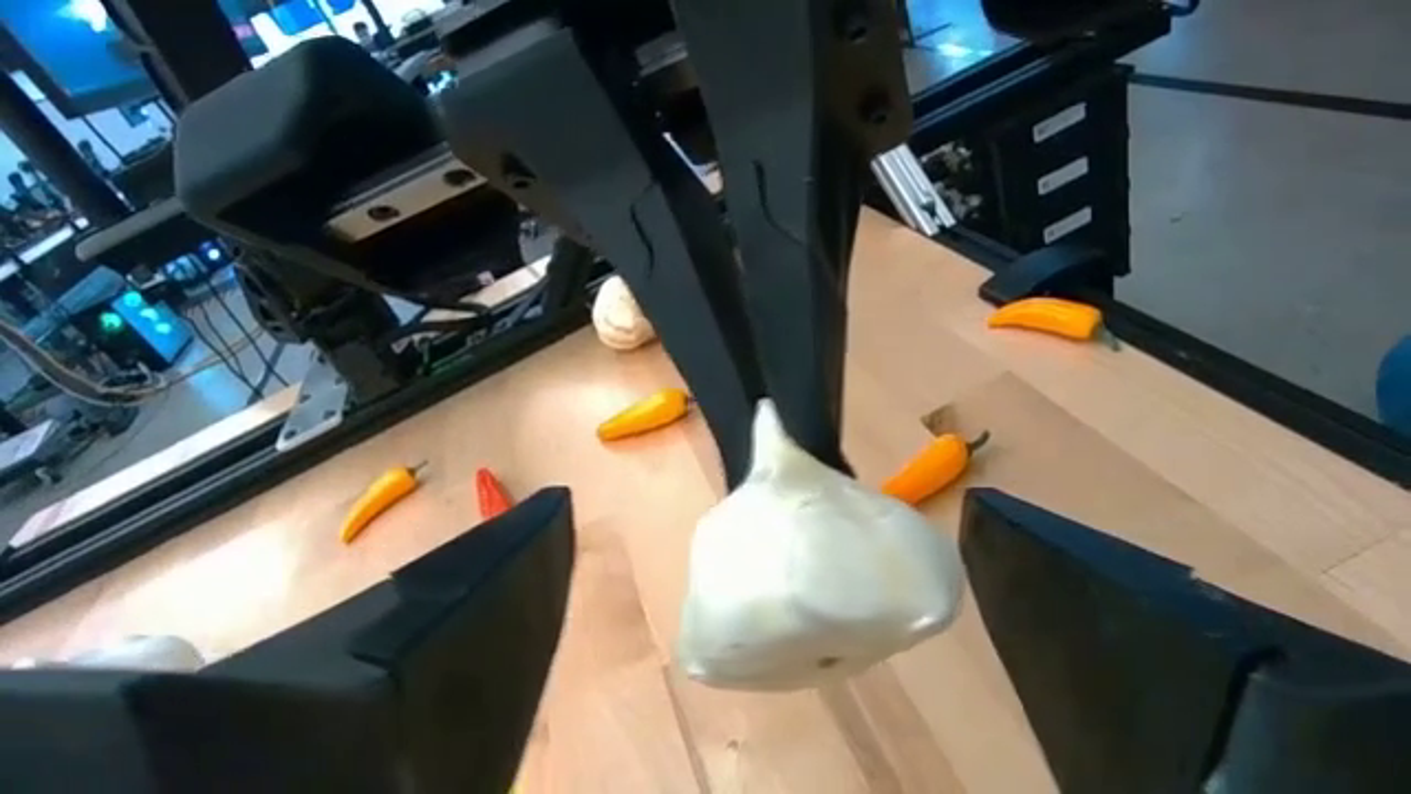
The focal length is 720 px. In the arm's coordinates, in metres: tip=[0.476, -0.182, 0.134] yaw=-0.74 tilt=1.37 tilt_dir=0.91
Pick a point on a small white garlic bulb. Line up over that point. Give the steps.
Small white garlic bulb: pixel (825, 581)
Going straight down, the gripper lands at: (777, 528)
Offset right in the image ≈ 0.007 m
Offset up in the image ≈ -0.024 m
Image right, in the arm's axes = (cos(yaw), sin(yaw)) = (cos(-0.74), sin(-0.74)) = (0.738, -0.674)
Image up, in the arm's axes = (-sin(yaw), cos(yaw)) = (0.674, 0.738)
Move = offset right * image right + offset up * image up = 0.007 * (0.738, -0.674) + (-0.024) * (0.674, 0.738) = (-0.011, -0.022) m
Goal = tip + move = (0.476, -0.182) + (-0.011, -0.022) = (0.465, -0.204) m
Length of the move = sqrt((-0.011)^2 + (-0.022)^2) = 0.025 m
Lined up to begin with (within 0.02 m)? 0.025 >= 0.02, so no
